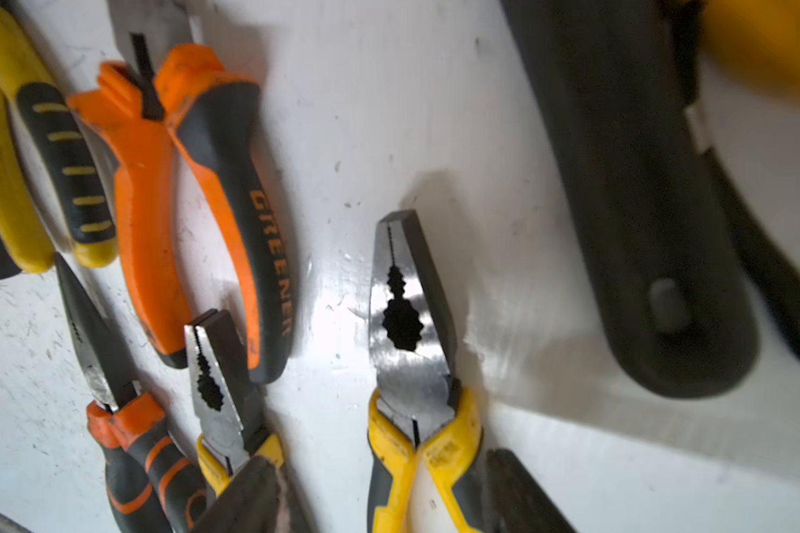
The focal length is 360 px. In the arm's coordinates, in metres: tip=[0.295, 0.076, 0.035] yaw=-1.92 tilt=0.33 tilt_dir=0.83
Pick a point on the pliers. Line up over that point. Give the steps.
Pliers: at (424, 414)
Where the gripper would land: (388, 441)
Gap right in the picture ≈ 0.010 m
Gap up in the picture ≈ 0.010 m
Picture right, in the arm's axes = (cos(yaw), sin(yaw)) = (cos(-1.92), sin(-1.92)) = (-0.342, -0.940)
Picture up, in the arm's axes = (-sin(yaw), cos(yaw)) = (0.940, -0.342)
Move = gap right · picture right + gap up · picture up = 0.010 · (-0.342, -0.940) + 0.010 · (0.940, -0.342) = (0.006, -0.013) m
Goal = tip + move = (0.295, 0.076) + (0.006, -0.013) = (0.301, 0.063) m
Distance to move = √(0.006² + (-0.013)²) = 0.014 m
Lined up before the move (within 0.02 m)? 0.014 < 0.02, so yes
